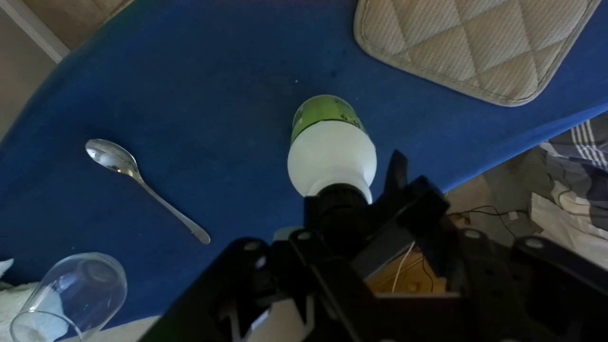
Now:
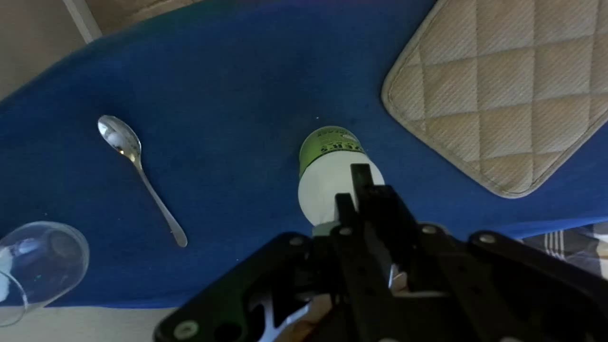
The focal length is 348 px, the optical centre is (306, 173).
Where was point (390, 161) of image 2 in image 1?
[383, 103]
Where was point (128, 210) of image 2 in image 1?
[145, 223]
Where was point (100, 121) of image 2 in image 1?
[88, 147]
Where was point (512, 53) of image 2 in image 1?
out of view
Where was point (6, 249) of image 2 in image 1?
[49, 287]
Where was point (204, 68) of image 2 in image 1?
[168, 64]
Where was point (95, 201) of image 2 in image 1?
[112, 223]
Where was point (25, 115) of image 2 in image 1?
[19, 162]
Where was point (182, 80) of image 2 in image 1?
[151, 83]
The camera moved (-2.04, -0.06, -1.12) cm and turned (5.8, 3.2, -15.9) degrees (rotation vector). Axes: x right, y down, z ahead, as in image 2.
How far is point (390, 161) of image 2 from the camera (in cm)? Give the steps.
Match in image 1: (383, 103)
Lens distortion: small
Corrected for the turn = (383, 103) rotated by (-5.8, -3.2, 15.9) degrees = (373, 160)
Shift in x = 373 − 390 = -17 px
Pixels from centre = 373 − 306 = 67 px
Depth = (focal length × move right − pixels from centre × move ahead) / shift = (348 × (-2.04) − 67 × (-1.12)) / (-17) = (-709.92 − (-75.04)) / (-17) = -634.88 / (-17) = 37.3 cm
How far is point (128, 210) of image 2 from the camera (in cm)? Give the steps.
Match in image 1: (145, 223)
Lens distortion: small
Corrected for the turn = (145, 223) rotated by (-5.8, -3.2, 15.9) degrees = (106, 210)
Shift in x = 106 − 128 = -22 px
Pixels from centre = 106 − 306 = -200 px
Depth = (focal length × move right − pixels from centre × move ahead) / shift = (348 × (-2.04) − (-200) × (-1.12)) / (-22) = (-709.92 − 224) / (-22) = -933.92 / (-22) = 42.5 cm
